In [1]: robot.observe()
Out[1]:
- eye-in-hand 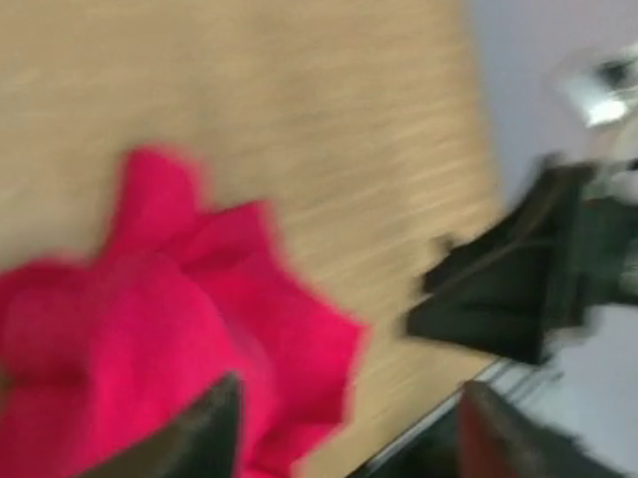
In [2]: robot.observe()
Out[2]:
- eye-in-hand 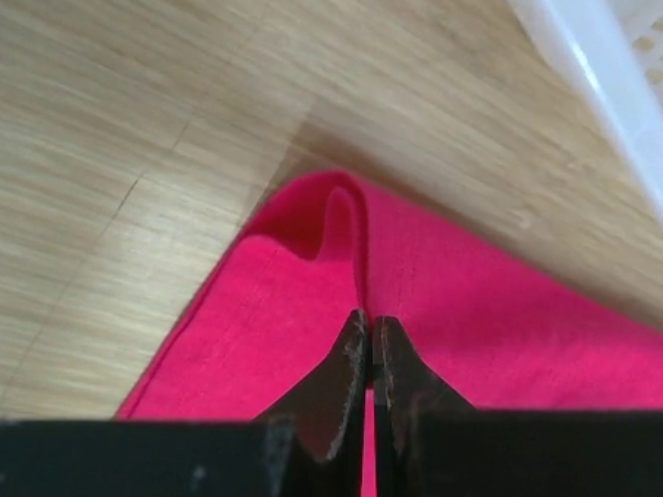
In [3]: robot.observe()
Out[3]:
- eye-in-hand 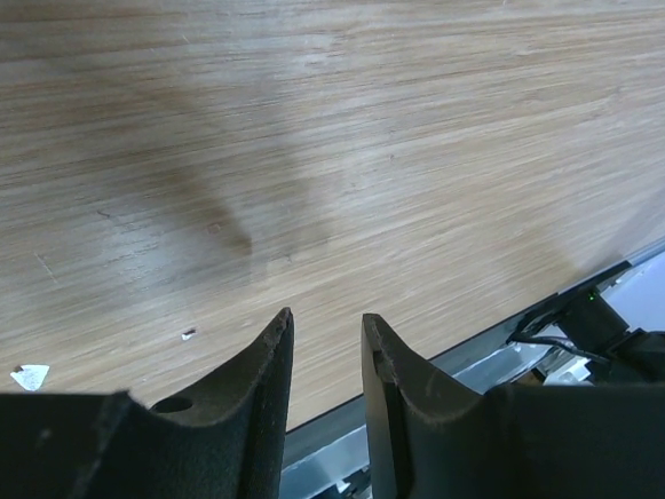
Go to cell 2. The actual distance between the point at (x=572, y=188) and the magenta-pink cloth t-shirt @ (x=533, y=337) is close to 3 inches.
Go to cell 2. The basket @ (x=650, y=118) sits 5 inches from the camera.
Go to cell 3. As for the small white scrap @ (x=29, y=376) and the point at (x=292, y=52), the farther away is the small white scrap @ (x=29, y=376).
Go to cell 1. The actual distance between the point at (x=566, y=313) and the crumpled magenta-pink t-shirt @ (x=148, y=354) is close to 9 inches.
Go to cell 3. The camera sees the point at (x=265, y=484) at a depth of 3 inches.
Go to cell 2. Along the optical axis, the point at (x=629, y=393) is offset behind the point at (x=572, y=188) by 2 inches.
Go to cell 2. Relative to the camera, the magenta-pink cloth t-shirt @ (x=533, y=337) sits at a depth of 11 inches.
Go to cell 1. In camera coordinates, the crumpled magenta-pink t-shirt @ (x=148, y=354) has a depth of 15 inches.
